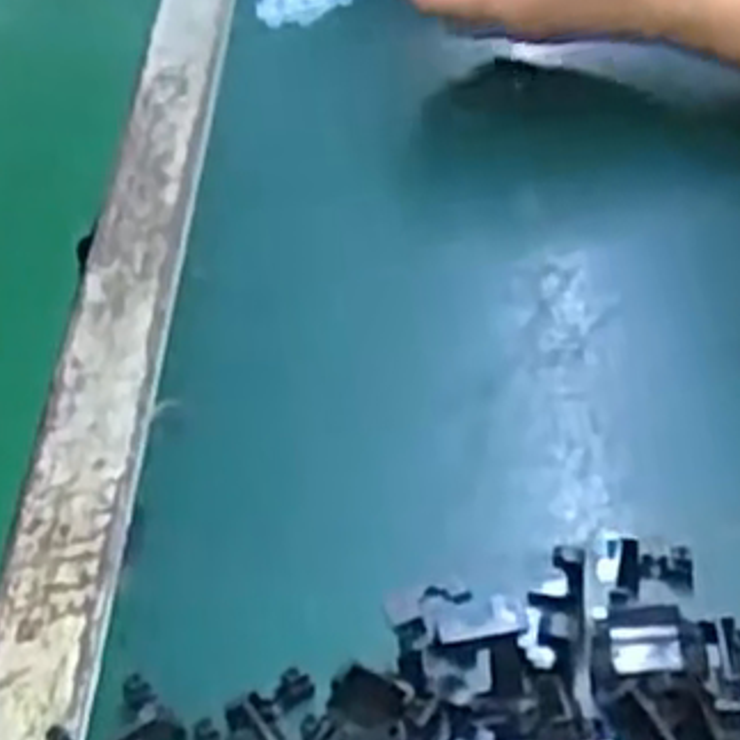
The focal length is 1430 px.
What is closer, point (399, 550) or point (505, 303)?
point (399, 550)

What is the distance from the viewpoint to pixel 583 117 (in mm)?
702

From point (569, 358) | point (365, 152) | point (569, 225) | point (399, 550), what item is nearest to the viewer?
point (399, 550)

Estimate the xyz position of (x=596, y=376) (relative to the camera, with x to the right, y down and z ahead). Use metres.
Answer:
(0.089, 0.002, 0.561)

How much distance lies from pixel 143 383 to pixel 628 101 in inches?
11.28

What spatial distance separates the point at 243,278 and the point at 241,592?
16.5 centimetres

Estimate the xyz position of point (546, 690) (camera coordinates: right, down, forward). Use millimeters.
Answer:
(54, 98, 452)

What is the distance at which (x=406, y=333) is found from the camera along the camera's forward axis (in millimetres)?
589

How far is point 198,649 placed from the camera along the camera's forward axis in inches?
18.81

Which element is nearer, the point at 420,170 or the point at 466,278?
the point at 466,278

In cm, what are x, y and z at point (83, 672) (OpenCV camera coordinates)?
(-9.3, 9.7, 47.9)

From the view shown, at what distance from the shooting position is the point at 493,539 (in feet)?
1.65

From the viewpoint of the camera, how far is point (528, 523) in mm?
508

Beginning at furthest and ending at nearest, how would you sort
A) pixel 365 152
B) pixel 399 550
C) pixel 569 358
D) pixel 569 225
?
pixel 365 152 → pixel 569 225 → pixel 569 358 → pixel 399 550

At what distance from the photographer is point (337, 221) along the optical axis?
656 mm

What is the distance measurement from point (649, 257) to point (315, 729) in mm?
254

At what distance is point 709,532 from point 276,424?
169 millimetres

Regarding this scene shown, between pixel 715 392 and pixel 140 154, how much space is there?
1.011 feet

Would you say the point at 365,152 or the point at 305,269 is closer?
the point at 305,269

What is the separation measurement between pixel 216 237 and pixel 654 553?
0.833 feet

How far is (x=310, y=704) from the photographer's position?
0.46 metres

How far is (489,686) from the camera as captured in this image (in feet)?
1.52

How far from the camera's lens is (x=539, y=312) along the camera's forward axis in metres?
0.59
